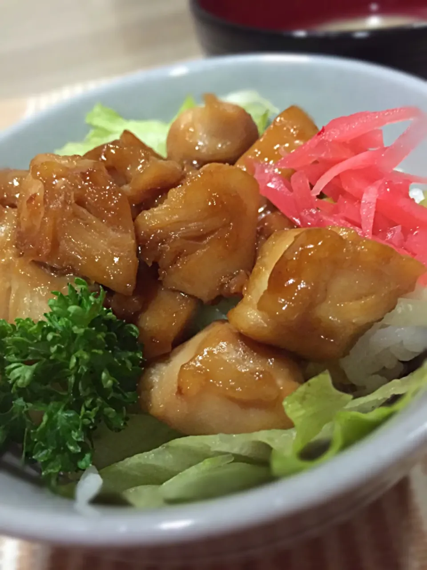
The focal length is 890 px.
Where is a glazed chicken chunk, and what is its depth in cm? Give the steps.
Pixel: (320, 291)
Edge pixels: (228, 317), (421, 264)
Apparent size = √((421 - 228)² + (317 - 264)²) = 200 px
Physical size ≈ 4.6 cm
Distance from the camera = focal length × physical size / apparent size = 890 × 4.6 / 200 = 20.5 cm
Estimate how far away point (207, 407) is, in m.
0.206
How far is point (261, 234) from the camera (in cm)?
23.4
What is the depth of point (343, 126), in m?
0.236
